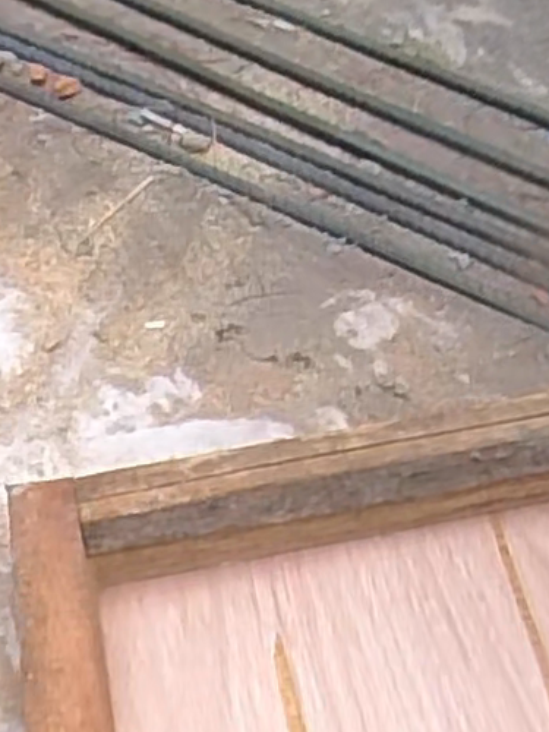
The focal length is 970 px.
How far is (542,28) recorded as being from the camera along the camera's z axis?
32.34 inches

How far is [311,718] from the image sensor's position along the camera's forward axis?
1.617 feet

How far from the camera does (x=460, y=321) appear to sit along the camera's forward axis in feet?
2.120

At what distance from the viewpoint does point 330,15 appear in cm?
82.6

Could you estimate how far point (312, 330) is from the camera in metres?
0.642

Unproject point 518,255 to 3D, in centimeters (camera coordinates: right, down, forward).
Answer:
(16.8, -7.7, 67.6)

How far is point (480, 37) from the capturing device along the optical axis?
0.813 metres

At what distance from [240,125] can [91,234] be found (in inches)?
6.01

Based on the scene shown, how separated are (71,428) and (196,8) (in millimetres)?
422

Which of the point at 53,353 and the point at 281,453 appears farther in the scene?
the point at 53,353

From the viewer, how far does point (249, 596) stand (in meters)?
0.525

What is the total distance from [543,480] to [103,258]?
1.077 feet

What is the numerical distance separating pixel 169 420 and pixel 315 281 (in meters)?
0.146

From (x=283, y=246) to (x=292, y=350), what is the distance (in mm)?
87

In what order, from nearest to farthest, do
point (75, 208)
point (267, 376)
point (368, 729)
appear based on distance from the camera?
point (368, 729) → point (267, 376) → point (75, 208)

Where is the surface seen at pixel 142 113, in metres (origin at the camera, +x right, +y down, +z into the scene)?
(-0.104, -0.198, 0.749)

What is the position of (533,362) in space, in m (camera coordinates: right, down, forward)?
(0.164, -0.003, 0.626)

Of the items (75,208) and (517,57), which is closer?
(75,208)

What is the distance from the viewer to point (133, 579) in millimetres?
524

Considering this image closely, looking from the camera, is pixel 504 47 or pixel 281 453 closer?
pixel 281 453

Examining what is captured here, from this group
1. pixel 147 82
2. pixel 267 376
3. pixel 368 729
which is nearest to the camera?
pixel 368 729

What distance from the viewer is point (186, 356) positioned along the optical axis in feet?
2.052

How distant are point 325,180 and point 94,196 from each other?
0.557ft
